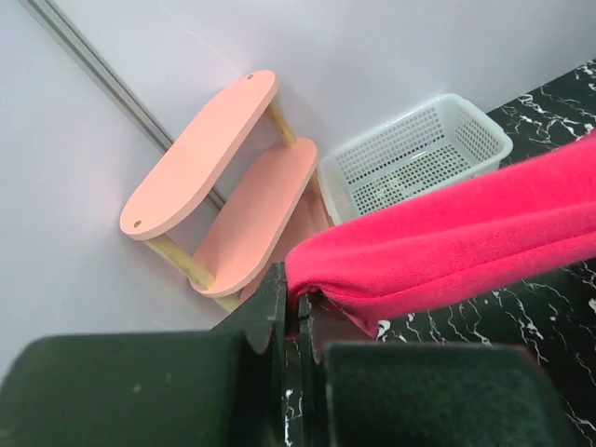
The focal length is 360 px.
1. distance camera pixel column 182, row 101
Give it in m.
0.737
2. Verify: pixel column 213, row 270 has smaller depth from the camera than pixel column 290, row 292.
No.
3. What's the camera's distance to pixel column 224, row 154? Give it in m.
0.528
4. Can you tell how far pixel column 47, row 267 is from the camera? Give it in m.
0.413
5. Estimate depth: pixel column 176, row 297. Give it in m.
0.604
